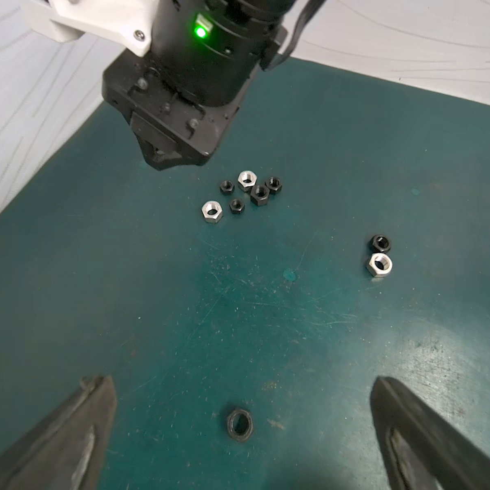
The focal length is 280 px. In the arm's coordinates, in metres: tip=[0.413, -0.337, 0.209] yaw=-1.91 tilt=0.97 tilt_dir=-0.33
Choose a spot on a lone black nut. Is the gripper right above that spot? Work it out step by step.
Lone black nut: pixel (239, 424)
Going straight down, the gripper lands at: (245, 396)
Error right in the picture ≈ -0.006 m
Error up in the picture ≈ -0.021 m
Picture right, in the arm's axes = (cos(yaw), sin(yaw)) = (cos(-1.91), sin(-1.91)) = (-0.333, -0.943)
Picture up, in the arm's axes = (-sin(yaw), cos(yaw)) = (0.943, -0.333)
Move = error right · picture right + error up · picture up = -0.006 · (-0.333, -0.943) + (-0.021) · (0.943, -0.333) = (-0.018, 0.013) m
Target = tip + move = (0.413, -0.337) + (-0.018, 0.013) = (0.395, -0.324) m
Distance to move = √((-0.018)² + 0.013²) = 0.022 m
Lined up (within 0.02 m)? 0.022 ≥ 0.02, so no
